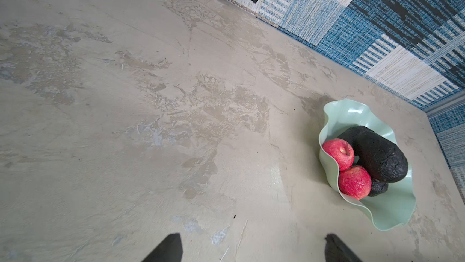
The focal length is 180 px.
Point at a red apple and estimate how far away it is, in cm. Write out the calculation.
Location: (338, 154)
Edge pixels: (333, 158), (350, 145)
Size in the image = √((350 - 333)² + (158 - 145)²) = 21 px
Real size ≈ 3.9 cm
Distance from the camera = focal length × real size / size in the image = 180 × 3.9 / 21 = 33.4 cm
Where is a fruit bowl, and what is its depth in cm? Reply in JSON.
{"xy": [391, 209], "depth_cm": 32.9}
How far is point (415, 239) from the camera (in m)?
0.393
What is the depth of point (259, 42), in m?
0.427
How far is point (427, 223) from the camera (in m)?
0.435
